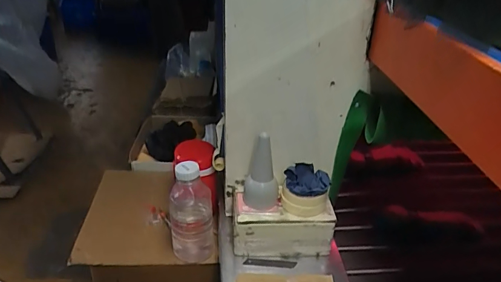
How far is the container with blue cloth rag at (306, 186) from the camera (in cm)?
77.8
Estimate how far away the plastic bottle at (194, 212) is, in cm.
85.3
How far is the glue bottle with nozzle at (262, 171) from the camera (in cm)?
77.8
